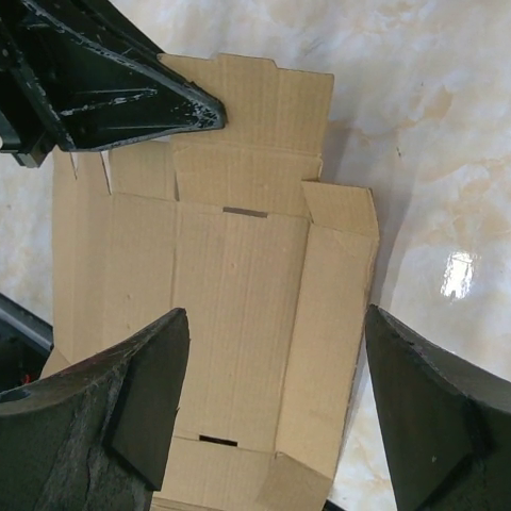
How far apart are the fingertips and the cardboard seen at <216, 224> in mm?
139
